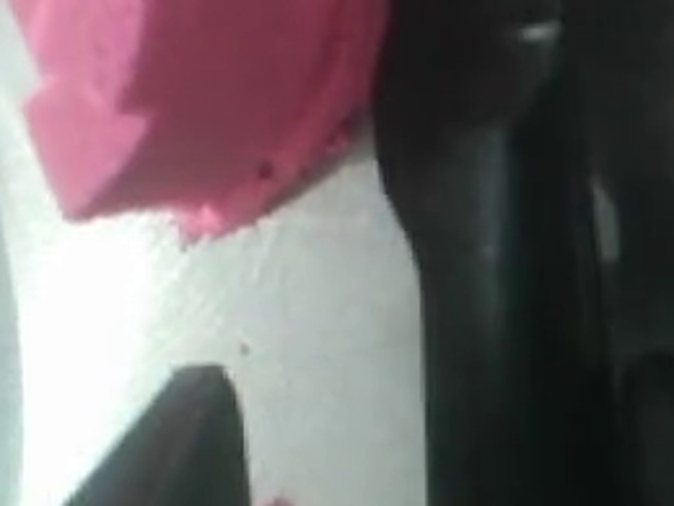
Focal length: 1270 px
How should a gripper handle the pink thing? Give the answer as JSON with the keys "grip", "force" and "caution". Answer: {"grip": "close on the thick, solid part rather than the ragged edge", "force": "gentle", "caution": "the edge looks crumbly and the material may be soft, so avoid squeezing hard"}
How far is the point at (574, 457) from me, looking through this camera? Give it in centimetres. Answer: 10.6 centimetres.
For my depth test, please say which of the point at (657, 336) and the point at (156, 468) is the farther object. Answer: The point at (657, 336).
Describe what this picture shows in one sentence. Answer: A blurry close-up shows a chunky pink object with angular, crumbly-looking edges on a pale, shiny surface, with dark shapes at the right and lower left.
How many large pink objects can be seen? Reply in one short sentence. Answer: There is one large pink object.
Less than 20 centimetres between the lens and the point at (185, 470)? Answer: Yes.
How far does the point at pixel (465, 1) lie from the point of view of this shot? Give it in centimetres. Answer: 11.2 centimetres.
